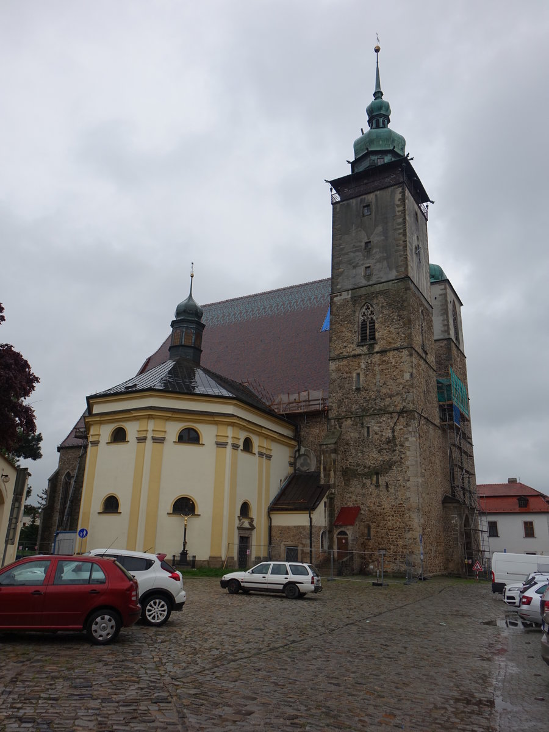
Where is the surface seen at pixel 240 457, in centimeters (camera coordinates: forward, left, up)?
(2917, 170, -462)

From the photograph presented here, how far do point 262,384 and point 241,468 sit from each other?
8.99 m

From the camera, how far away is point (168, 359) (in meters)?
37.4

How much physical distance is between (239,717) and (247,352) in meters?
34.2

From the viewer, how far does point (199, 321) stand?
36406 millimetres

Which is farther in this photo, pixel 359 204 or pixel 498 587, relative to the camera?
pixel 359 204

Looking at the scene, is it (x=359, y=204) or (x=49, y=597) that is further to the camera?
(x=359, y=204)

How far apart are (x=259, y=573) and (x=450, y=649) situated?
387 inches

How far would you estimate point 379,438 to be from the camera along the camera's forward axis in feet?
99.6

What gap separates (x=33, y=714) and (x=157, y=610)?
628 cm

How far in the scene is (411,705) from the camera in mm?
6746

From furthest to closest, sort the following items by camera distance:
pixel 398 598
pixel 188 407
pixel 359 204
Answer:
pixel 359 204, pixel 188 407, pixel 398 598

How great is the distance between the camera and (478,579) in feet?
99.5

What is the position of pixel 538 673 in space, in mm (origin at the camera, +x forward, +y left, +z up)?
(8867, -4047, -4700)

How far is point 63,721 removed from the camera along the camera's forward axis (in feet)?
18.6

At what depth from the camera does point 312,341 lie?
37.7m

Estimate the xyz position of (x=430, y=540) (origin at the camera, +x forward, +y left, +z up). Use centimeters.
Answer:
(2917, -785, -877)

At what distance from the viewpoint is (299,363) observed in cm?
3694

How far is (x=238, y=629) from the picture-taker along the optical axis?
38.6ft

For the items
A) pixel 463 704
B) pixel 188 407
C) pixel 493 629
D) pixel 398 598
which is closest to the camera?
pixel 463 704

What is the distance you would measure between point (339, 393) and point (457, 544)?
1013cm

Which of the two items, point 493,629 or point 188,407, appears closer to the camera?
point 493,629

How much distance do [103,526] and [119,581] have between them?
18.7 meters
